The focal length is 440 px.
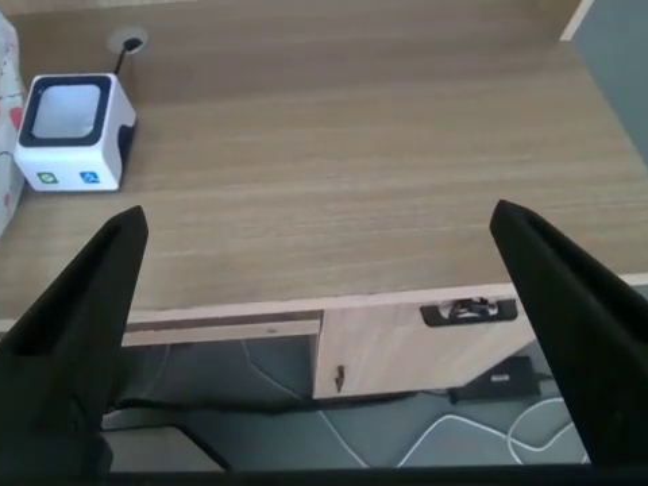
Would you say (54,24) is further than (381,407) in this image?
No

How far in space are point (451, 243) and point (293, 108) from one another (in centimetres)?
23.3

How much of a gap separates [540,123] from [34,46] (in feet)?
2.077

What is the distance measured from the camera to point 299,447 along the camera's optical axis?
108.6 cm

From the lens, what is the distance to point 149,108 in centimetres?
49.7

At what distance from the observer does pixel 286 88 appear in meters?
0.525

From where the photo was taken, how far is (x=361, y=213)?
1.480 ft

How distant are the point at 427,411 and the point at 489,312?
0.744 metres

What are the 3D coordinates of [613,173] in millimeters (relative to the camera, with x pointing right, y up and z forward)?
(310, 75, 503)

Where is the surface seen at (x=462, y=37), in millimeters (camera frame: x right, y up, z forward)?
(176, 265, 583)

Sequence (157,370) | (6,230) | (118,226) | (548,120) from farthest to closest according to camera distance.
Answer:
(157,370), (548,120), (6,230), (118,226)

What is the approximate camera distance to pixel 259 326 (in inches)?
20.20

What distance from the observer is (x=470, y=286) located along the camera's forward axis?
0.426m

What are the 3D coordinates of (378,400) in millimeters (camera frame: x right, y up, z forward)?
(139, -409, 1165)

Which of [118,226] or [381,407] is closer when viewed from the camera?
[118,226]

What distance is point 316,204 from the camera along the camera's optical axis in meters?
0.452

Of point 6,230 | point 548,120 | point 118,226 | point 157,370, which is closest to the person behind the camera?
point 118,226

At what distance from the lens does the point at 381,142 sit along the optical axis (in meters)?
0.496

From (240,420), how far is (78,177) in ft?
2.804

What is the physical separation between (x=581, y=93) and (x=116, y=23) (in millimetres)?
593

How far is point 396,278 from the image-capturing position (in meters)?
0.422

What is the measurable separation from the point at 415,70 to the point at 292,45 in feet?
0.518

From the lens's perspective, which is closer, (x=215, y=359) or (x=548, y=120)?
(x=548, y=120)
